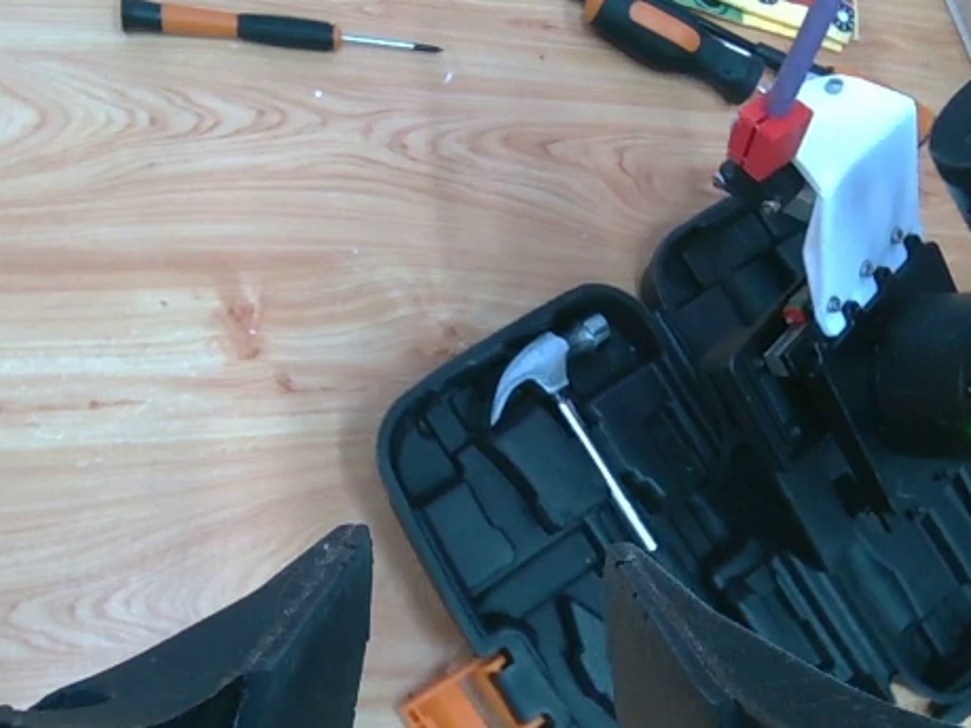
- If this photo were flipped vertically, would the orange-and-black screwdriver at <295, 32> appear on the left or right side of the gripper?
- left
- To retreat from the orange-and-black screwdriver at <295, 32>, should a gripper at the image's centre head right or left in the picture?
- right
